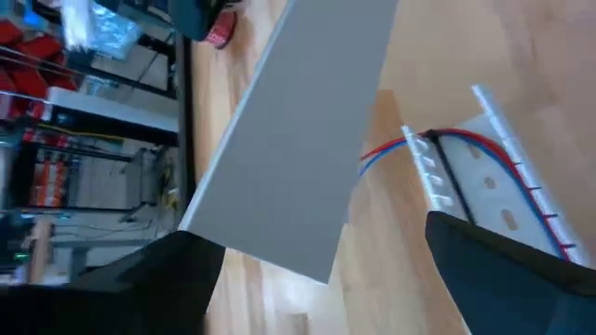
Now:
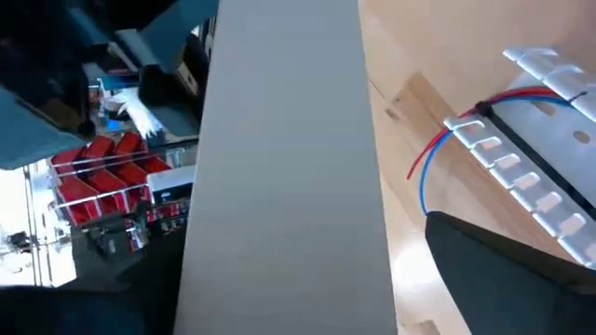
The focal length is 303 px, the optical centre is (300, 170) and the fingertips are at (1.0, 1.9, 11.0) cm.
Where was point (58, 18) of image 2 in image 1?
out of view
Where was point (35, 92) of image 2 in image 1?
out of view
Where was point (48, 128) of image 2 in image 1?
out of view
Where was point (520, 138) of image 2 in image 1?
[449, 167]
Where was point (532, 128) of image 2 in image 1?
[460, 164]
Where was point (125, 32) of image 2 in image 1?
out of view
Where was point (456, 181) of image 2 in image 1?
[382, 192]
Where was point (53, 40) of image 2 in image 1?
out of view
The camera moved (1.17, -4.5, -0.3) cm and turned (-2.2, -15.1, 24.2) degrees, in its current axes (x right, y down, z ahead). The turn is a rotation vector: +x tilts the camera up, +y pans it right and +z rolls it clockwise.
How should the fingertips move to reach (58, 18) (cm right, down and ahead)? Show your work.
Same point in image 1: out of view, so can't triangulate
Estimated depth ~ 11.7 cm
Right of the camera ~ -9.5 cm
Down from the camera ~ -6.0 cm
Offset = (right, down, depth) - fingertips = (-9.5, -6.0, 11.7) - (1.0, 1.9, 11.0) = (-10.5, -7.9, 0.7) cm
Between the fingers? no
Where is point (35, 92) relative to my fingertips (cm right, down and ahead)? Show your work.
Same point in image 1: out of view, so can't triangulate
Estimated depth ~ 9.9 cm
Right of the camera ~ -8.8 cm
Down from the camera ~ -2.6 cm
Offset = (right, down, depth) - fingertips = (-8.8, -2.6, 9.9) - (1.0, 1.9, 11.0) = (-9.8, -4.5, -1.1) cm
Between the fingers? no
